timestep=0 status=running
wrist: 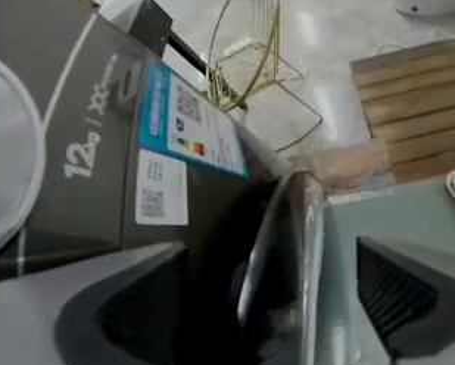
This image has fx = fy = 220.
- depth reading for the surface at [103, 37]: 4 inches
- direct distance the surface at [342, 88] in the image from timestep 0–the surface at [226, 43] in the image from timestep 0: 40 inches
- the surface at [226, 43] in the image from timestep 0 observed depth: 59 inches
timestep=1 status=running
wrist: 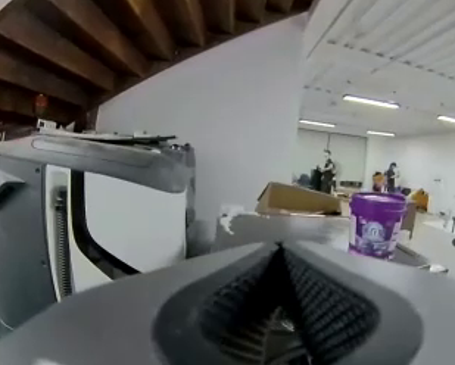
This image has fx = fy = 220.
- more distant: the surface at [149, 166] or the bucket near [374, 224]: the surface at [149, 166]
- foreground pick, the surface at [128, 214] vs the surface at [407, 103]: the surface at [128, 214]
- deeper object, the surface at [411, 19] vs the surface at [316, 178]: the surface at [316, 178]
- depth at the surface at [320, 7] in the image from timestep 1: 51 inches
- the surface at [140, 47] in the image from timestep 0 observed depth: 5 inches
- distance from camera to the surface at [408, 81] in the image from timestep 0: 28 inches
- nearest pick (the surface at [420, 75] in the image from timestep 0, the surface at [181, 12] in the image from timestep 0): the surface at [420, 75] in the image from timestep 0
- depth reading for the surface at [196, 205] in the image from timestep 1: 74 inches
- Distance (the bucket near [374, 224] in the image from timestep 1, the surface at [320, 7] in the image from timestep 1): 68 inches
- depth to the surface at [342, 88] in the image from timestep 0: 38 inches
